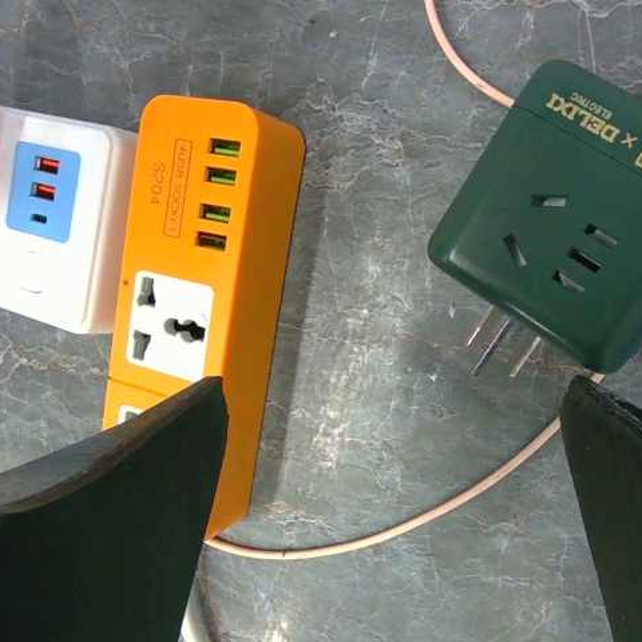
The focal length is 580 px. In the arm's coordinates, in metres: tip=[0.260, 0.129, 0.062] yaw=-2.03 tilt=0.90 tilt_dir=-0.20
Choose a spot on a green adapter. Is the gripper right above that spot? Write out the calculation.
Green adapter: pixel (601, 197)
Going straight down, the gripper lands at: (445, 366)
Offset right in the image ≈ 0.051 m
Offset up in the image ≈ 0.045 m
Image right, in the arm's axes = (cos(yaw), sin(yaw)) = (cos(-2.03), sin(-2.03)) = (-0.443, -0.896)
Image up, in the arm's axes = (-sin(yaw), cos(yaw)) = (0.896, -0.443)
Move = offset right × image right + offset up × image up = 0.051 × (-0.443, -0.896) + 0.045 × (0.896, -0.443) = (0.018, -0.066) m
New position = tip + move = (0.260, 0.129) + (0.018, -0.066) = (0.278, 0.063) m
Length of the move = √(0.018² + (-0.066)²) = 0.068 m
Lined up (within 0.02 m)? 0.068 ≥ 0.02, so no
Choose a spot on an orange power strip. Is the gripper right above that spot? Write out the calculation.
Orange power strip: pixel (220, 157)
Going straight down, the gripper lands at: (445, 366)
Offset right in the image ≈ -0.068 m
Offset up in the image ≈ 0.070 m
Image right, in the arm's axes = (cos(yaw), sin(yaw)) = (cos(-2.03), sin(-2.03)) = (-0.443, -0.896)
Image up, in the arm's axes = (-sin(yaw), cos(yaw)) = (0.896, -0.443)
Move = offset right × image right + offset up × image up = -0.068 × (-0.443, -0.896) + 0.070 × (0.896, -0.443) = (0.093, 0.030) m
New position = tip + move = (0.260, 0.129) + (0.093, 0.030) = (0.353, 0.159) m
Length of the move = √(0.093² + 0.030²) = 0.098 m
Lined up (within 0.02 m)? 0.098 ≥ 0.02, so no
